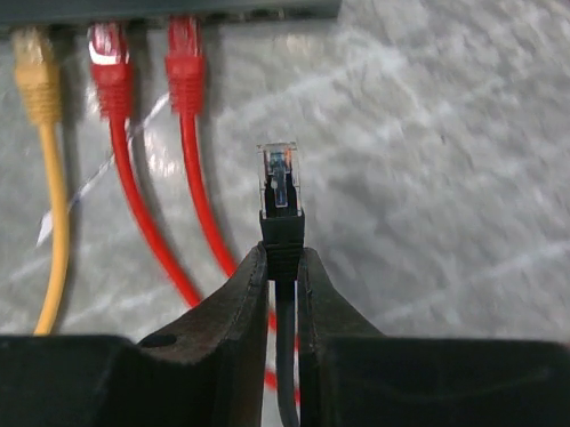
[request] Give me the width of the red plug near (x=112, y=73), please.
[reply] 14 millimetres
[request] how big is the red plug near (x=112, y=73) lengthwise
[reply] 34 millimetres
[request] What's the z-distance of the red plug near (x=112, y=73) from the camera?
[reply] 164 millimetres
